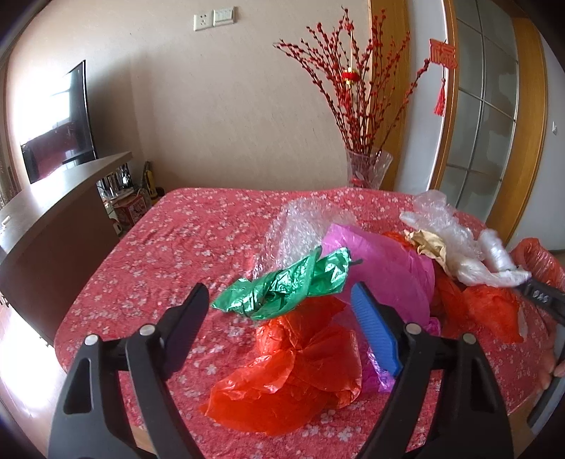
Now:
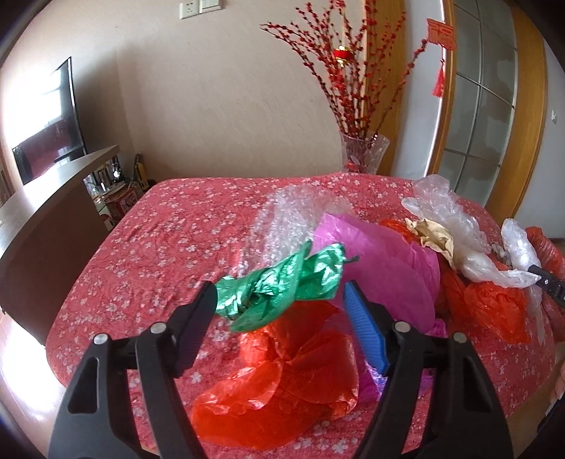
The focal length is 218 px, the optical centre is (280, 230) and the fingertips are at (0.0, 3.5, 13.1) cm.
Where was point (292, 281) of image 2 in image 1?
[305, 279]
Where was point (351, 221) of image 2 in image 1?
[356, 231]
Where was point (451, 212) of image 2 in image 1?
[446, 224]
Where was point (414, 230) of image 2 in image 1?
[411, 240]
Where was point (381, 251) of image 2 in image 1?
[382, 257]
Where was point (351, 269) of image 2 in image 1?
[355, 271]
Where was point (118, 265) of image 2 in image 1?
[134, 266]
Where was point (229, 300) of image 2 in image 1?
[245, 298]
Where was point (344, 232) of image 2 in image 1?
[349, 240]
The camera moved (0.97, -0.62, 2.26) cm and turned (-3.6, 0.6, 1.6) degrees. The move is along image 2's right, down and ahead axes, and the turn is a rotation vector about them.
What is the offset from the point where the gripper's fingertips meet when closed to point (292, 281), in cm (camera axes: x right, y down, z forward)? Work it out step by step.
Match in image 1: (305, 279)
Lens distortion: small
With the camera's turn undone = (305, 279) rotated by (3.6, -0.6, -1.6) degrees = (304, 264)
Parallax in y = 264 − 281 = -17 px
Pixels from centre = 264 − 230 = 34 px
Depth = (focal length × move down − pixels from centre × move ahead) / parallax = (218 × (-0.62) − 34 × 2.26) / (-17) = (-135.16 − 76.84) / (-17) = -212 / (-17) = 12.5 cm
Right of the camera = (x − centre x) × depth / focal length = (292 − 280) × 12.5 / 218 = 0.7 cm
Down from the camera = (y − centre y) × depth / focal length = (281 − 230) × 12.5 / 218 = 2.9 cm
From the fingertips = (right, down, depth) − fingertips = (0.7, 2.9, 12.5) − (0.0, 3.5, 13.1) = (0.7, -0.6, -0.6) cm
If I closed now, would that point be between the fingertips? yes
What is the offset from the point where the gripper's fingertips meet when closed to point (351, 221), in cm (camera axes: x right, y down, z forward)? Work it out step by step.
Match in image 1: (356, 231)
Lens distortion: small
With the camera's turn undone = (356, 231) rotated by (3.6, -0.6, -1.6) degrees = (353, 215)
Parallax in y = 215 − 221 = -6 px, too small to triangulate
Depth ≈ 17.6 cm
Right of the camera ≈ 6.0 cm
Down from the camera ≈ -0.8 cm
From the fingertips = (right, down, depth) − fingertips = (6.0, -0.8, 17.6) − (0.0, 3.5, 13.1) = (6.0, -4.3, 4.5) cm
If I closed now, would that point be between the fingertips? no
